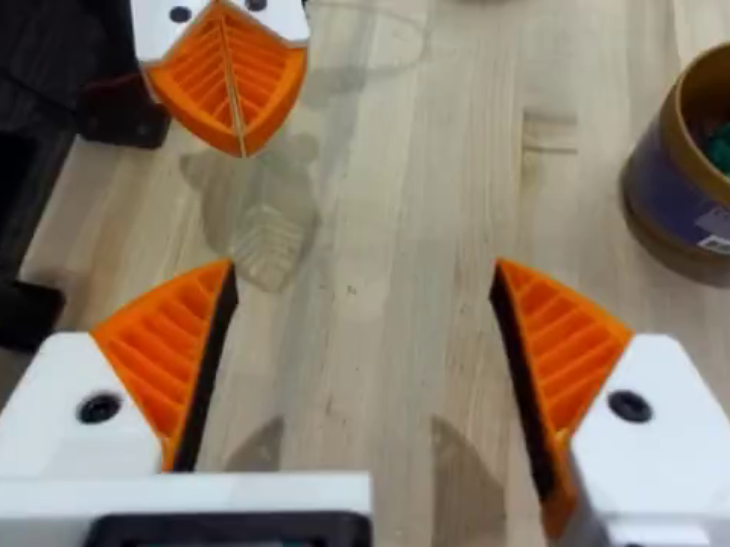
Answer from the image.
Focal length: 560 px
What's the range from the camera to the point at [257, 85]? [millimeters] 263 mm
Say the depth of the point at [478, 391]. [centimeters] 38.1 cm
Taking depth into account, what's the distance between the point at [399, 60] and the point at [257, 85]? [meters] 0.263 m
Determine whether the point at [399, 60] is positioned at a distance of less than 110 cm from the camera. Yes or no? Yes
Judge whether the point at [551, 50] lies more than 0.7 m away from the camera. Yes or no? No
